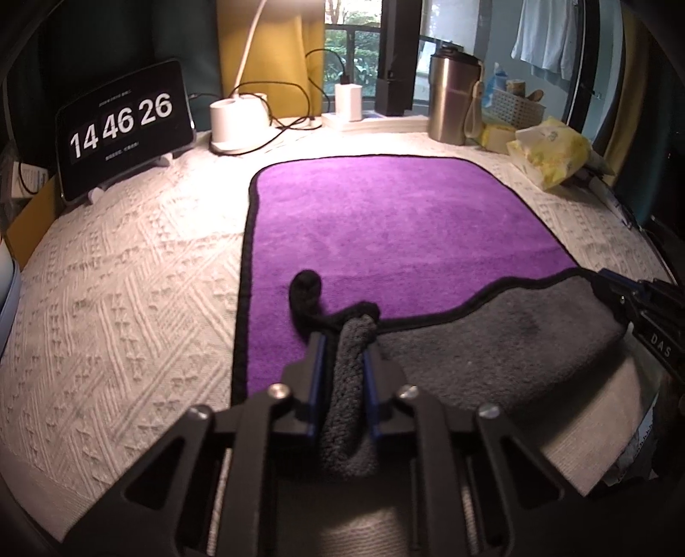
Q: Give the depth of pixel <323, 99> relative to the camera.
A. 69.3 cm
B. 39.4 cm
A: B
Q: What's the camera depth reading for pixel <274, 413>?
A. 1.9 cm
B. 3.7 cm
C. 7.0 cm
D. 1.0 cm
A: C
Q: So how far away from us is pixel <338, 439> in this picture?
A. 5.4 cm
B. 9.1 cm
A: B
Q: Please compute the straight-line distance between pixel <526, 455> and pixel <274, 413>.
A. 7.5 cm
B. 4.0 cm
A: A
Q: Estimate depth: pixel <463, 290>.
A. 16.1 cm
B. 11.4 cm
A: A
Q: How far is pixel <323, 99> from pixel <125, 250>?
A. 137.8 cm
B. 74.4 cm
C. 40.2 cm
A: C
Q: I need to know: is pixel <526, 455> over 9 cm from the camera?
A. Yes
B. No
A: B
